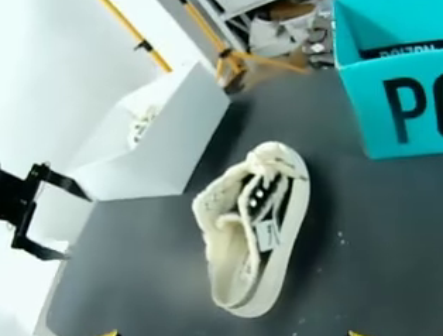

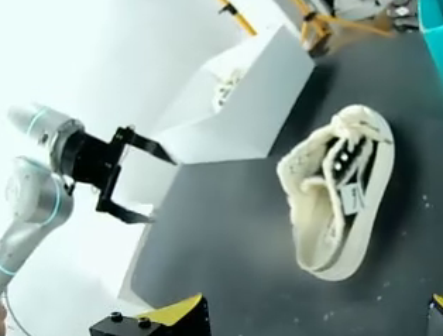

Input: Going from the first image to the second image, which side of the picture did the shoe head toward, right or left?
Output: Right
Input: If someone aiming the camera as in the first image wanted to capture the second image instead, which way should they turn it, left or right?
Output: Left
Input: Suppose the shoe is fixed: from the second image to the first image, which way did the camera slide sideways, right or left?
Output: Right
